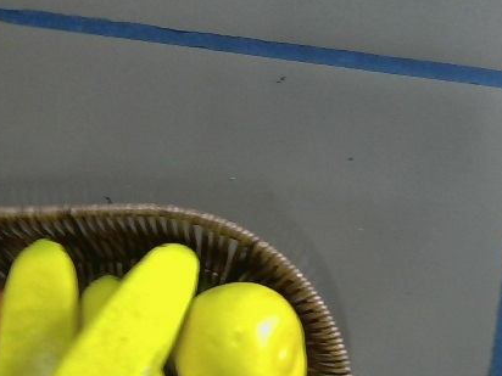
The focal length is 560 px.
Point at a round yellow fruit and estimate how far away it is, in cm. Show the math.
Position in the image: (240, 353)
Opposite edges: (174, 355), (306, 355)
Size in pixels = 306 - 174 = 132 px
Actual size: about 7.2 cm
Distance = focal length * actual size / size in pixels = 560 * 7.2 / 132 = 30.5 cm
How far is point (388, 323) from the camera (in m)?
0.36
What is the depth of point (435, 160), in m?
0.35
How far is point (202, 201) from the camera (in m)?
0.36
